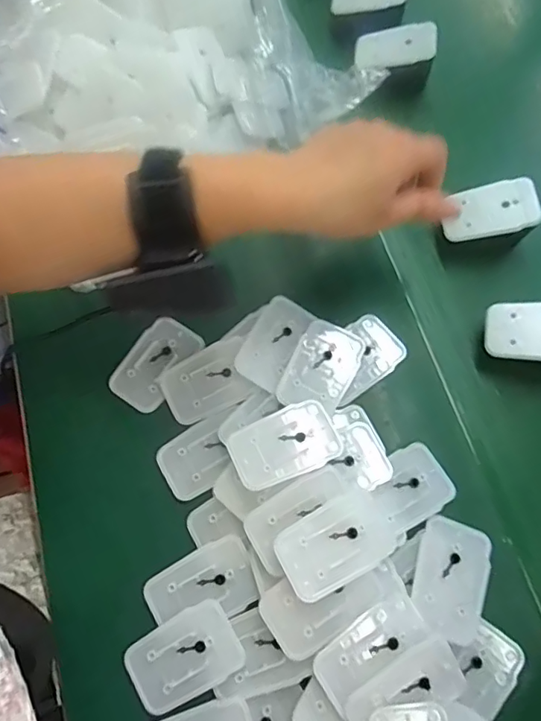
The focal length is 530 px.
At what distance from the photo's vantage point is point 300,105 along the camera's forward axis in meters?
0.37

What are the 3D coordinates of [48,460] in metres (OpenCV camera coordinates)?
(-0.175, 0.079, 0.418)

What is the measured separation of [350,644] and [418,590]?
0.06 meters

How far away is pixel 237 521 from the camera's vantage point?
0.35 m

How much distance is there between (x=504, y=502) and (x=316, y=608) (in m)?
0.49

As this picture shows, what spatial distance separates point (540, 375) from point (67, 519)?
14.95 inches

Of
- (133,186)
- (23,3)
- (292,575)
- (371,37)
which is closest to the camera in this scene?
(133,186)

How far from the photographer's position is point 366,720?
11.53 inches

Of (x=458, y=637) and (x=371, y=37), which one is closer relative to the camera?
(x=458, y=637)

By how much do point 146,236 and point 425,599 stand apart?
27.4 centimetres

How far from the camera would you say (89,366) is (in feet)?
1.35

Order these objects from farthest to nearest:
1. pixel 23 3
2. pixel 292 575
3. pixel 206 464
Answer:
pixel 23 3 → pixel 206 464 → pixel 292 575

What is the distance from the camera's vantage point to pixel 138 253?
0.31 m

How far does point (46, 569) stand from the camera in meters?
0.41

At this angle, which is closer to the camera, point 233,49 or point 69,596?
point 69,596

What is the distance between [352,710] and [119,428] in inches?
10.17

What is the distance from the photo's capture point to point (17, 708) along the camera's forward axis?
22.0 centimetres

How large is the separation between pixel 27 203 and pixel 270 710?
0.32 metres

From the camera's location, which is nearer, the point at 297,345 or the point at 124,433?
the point at 297,345

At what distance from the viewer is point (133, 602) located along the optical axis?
1.374 ft

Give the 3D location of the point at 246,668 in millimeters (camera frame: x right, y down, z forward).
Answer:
(-15, 185, 320)

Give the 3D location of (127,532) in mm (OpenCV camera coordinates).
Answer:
(-116, 140, 433)

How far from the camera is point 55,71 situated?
1.386ft
